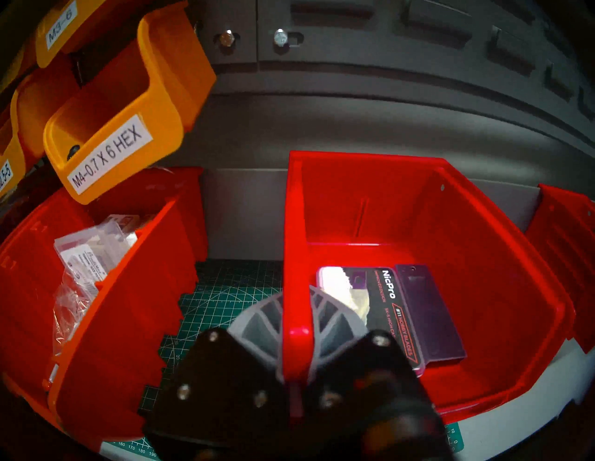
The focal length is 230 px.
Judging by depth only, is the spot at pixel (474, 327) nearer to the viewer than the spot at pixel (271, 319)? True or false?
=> false
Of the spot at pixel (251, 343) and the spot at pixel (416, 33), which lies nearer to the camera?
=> the spot at pixel (251, 343)
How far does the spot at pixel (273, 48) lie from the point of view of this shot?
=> 5.1 in
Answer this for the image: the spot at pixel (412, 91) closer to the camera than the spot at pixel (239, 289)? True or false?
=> true
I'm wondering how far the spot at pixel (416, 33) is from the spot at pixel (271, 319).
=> 7.4 in
